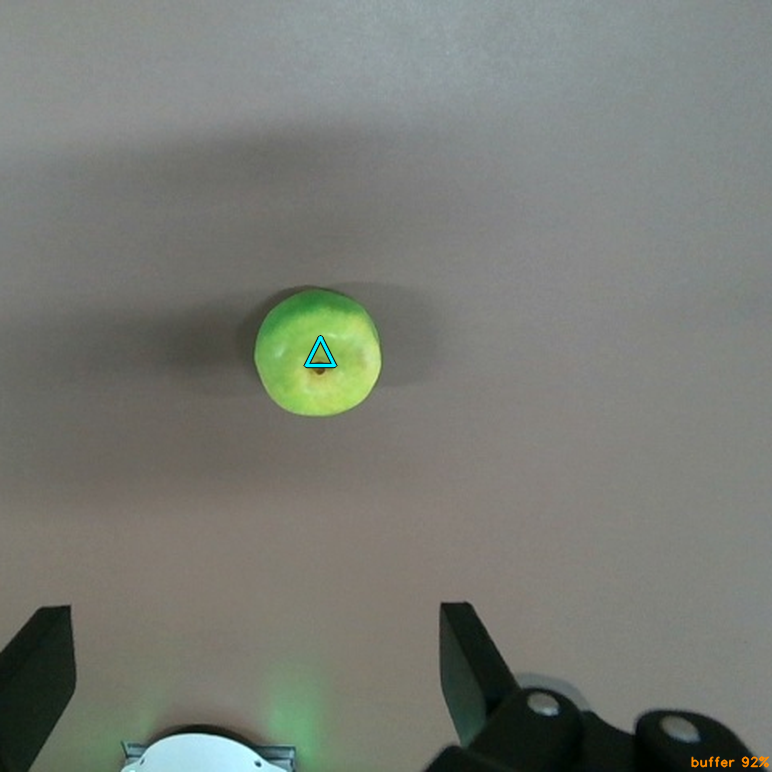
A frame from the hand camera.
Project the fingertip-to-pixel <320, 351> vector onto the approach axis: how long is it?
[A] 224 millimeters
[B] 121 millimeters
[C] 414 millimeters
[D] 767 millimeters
A
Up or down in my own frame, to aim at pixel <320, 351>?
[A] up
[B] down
A
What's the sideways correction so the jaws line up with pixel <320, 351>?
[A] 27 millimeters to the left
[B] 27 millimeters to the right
B
